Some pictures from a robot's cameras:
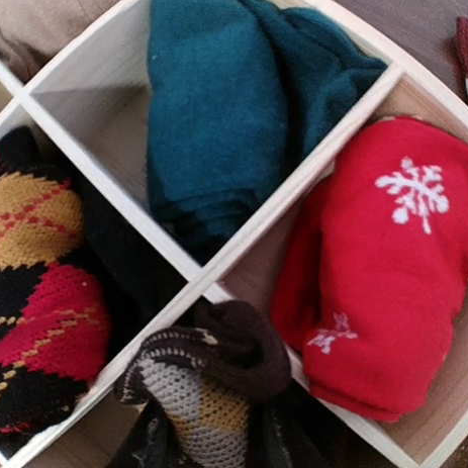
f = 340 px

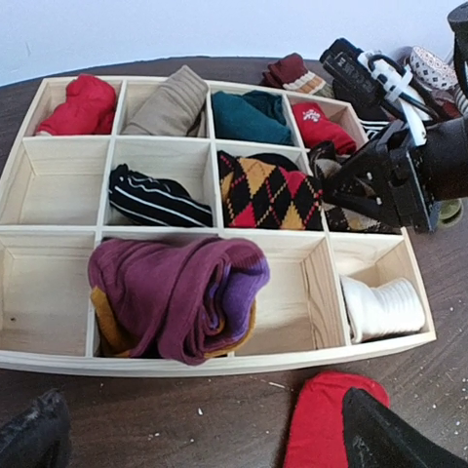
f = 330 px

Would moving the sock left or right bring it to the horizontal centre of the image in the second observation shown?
Left.
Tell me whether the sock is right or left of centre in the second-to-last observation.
Left.
